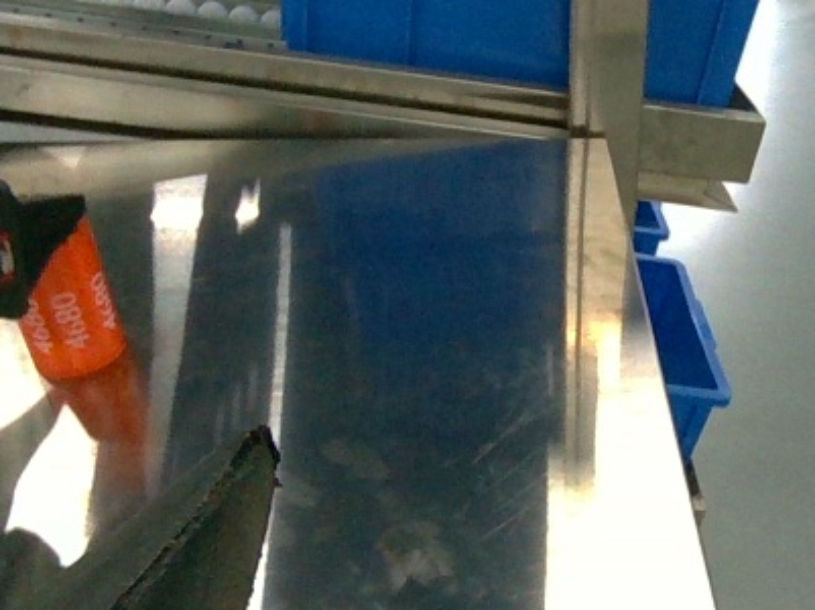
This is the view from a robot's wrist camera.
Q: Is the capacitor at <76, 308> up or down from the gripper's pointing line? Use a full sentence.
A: For pointing at the capacitor at <76, 308>, the required vertical shift in the tool frame is down.
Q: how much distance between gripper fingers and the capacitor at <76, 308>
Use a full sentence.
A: The straight-line distance between the gripper tips and the capacitor at <76, 308> is 15.8 inches.
